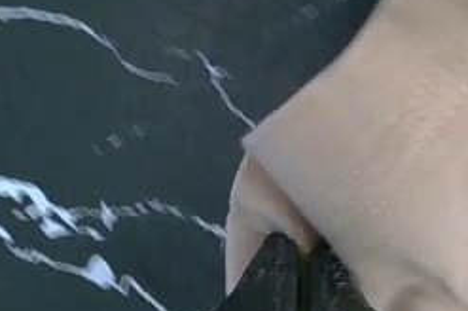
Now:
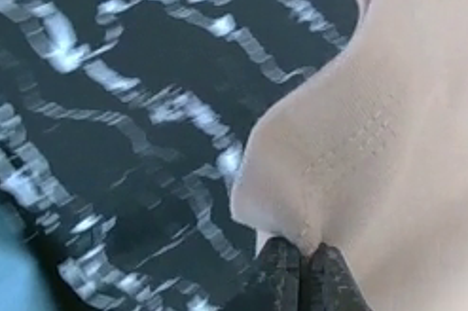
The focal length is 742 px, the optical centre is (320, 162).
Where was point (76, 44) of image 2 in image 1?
out of view
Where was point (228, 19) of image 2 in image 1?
[103, 263]
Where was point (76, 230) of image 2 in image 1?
out of view
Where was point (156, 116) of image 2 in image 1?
out of view
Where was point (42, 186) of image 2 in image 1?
out of view
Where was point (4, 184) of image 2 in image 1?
out of view
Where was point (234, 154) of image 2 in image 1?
out of view
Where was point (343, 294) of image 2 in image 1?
on the gripper
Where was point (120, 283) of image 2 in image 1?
out of view
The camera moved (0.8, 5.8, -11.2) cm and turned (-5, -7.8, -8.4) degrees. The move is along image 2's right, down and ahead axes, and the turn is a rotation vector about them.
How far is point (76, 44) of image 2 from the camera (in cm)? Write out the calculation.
In image 1: out of view, so can't triangulate
Depth by eye: about 33.3 cm
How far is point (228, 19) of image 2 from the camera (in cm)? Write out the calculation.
In image 1: (103, 263)
Lens distortion: small
Corrected for the turn = (103, 263) rotated by (5, 7.8, 8.4) degrees = (203, 171)
Parallax in y = 171 - 19 = 152 px
Pixels from centre = 171 - 162 = 9 px
Depth = (focal length * move down - pixels from centre * move ahead) / parallax = (742 * 5.8 - 9 * (-11.2)) / 152 = (4303.6 - (-100.8)) / 152 = 4404.4 / 152 = 29.0 cm
